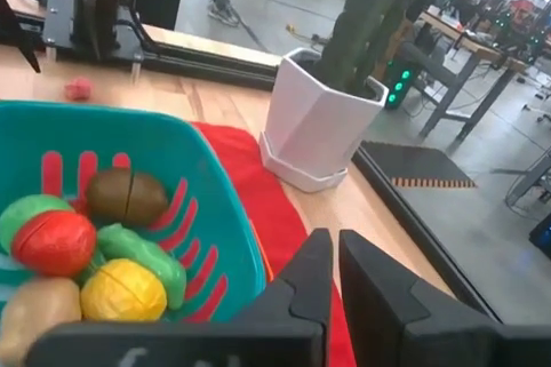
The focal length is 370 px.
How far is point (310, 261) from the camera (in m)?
0.084
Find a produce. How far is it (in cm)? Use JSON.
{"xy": [42, 306], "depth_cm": 22.0}
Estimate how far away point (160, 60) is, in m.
0.577
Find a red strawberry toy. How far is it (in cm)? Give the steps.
Location: (55, 240)
Edges: (39, 273), (70, 211)
Size in pixels = √((70 − 39)² + (273 − 211)²) = 69 px
True size ≈ 4.3 cm
Distance = focal length × true size ÷ size in pixels = 370 × 4.3 ÷ 69 = 23.1 cm
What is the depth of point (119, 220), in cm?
31.1
